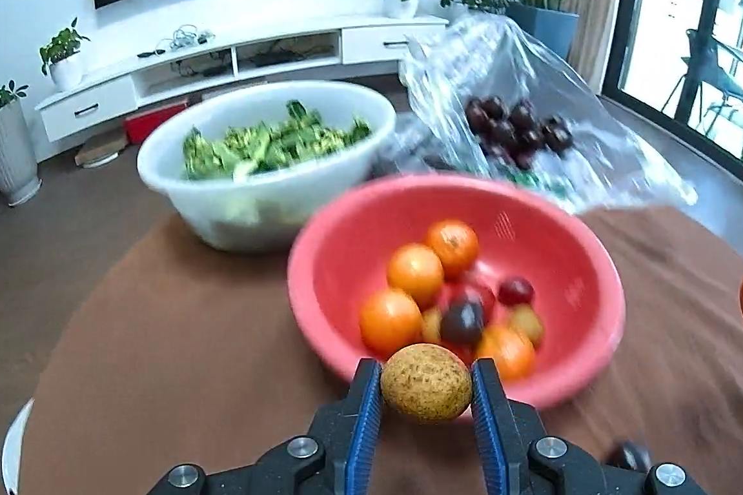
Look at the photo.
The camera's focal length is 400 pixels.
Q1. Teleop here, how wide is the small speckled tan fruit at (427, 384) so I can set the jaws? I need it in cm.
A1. ~2.6 centimetres

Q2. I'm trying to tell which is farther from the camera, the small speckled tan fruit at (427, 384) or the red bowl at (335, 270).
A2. the red bowl

